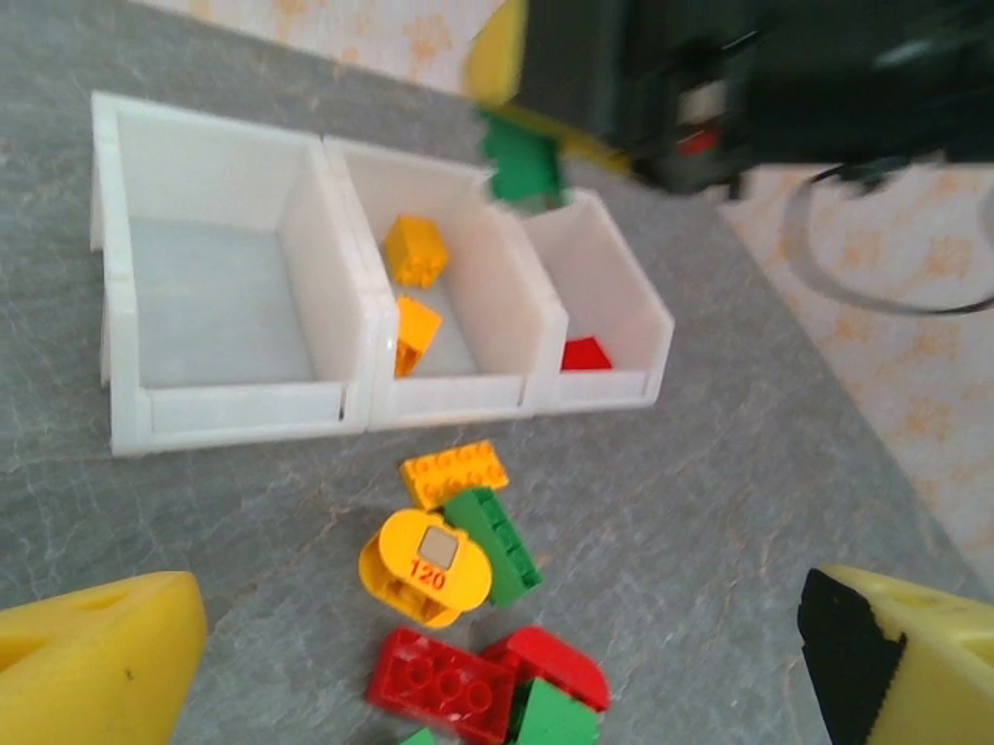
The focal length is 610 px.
Compared with the red brick at (584, 354), the green plastic brick at (522, 155) is, in distance from the camera, closer.
Direction to move the gripper sideways, away from the red brick at (584, 354): left.
Vertical direction of the green plastic brick at (522, 155) from the red brick at (584, 354) in the frame: up
